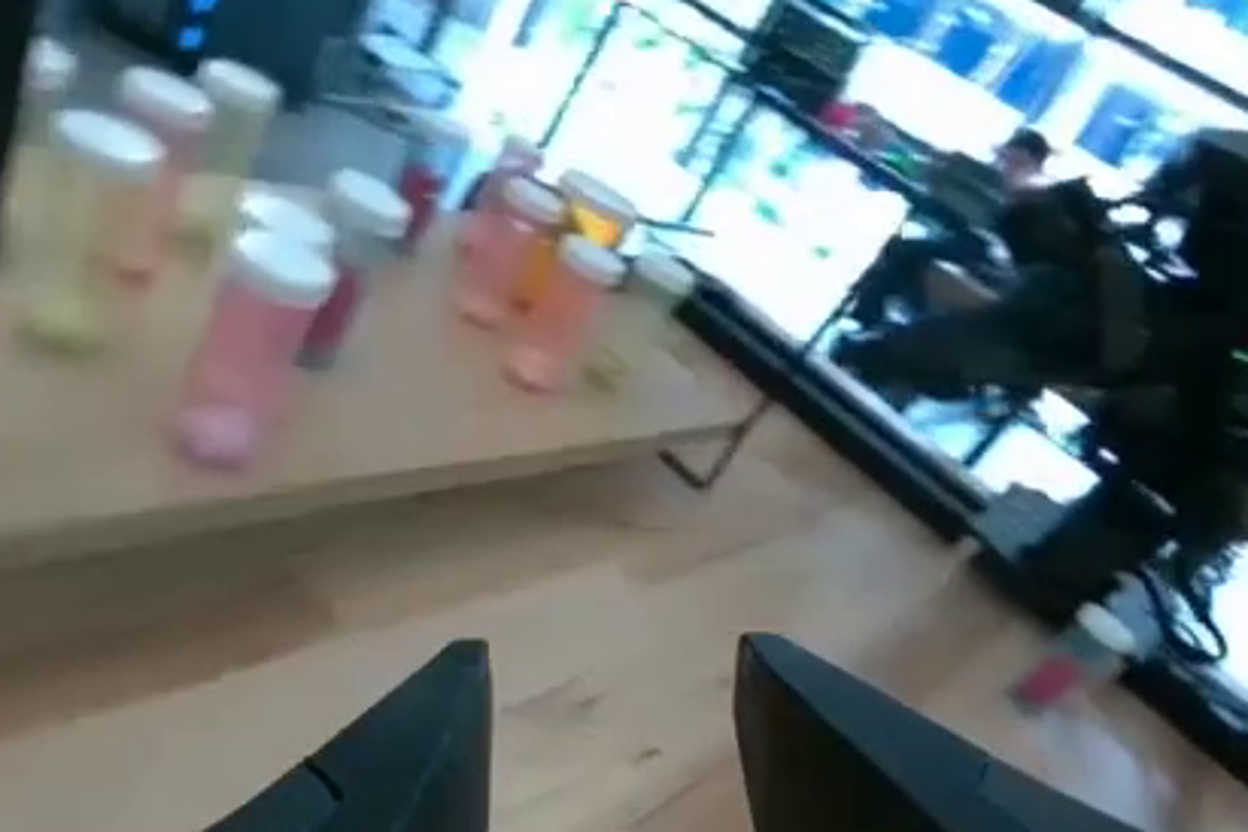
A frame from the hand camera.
range the bottle at (280,277) to the white round cap at (110,141)	6 centimeters.
distance camera to the white round cap at (110,141)	26 centimeters.
est. length of the bottle at (280,277)	7 centimeters.
